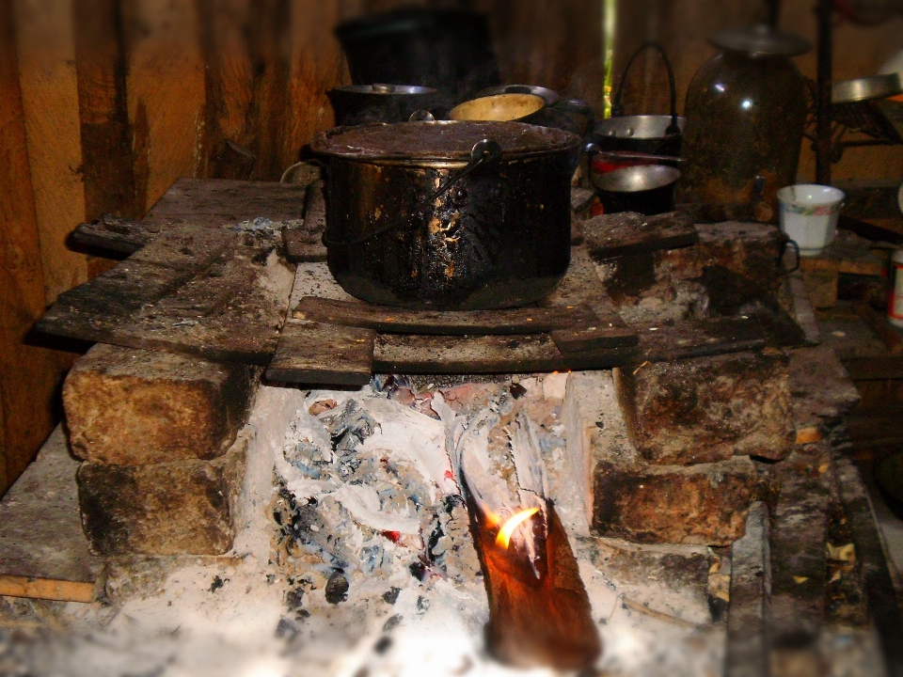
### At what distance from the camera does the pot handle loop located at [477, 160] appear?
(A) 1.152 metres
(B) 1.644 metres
A

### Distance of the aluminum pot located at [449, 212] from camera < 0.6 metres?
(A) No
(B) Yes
A

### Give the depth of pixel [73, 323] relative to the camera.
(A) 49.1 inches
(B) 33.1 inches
A

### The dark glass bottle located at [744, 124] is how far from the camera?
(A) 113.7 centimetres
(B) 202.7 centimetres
B

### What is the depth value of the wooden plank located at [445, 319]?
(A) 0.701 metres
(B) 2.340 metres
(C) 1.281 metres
C

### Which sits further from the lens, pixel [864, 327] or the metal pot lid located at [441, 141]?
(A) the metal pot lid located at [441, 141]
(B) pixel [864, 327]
B

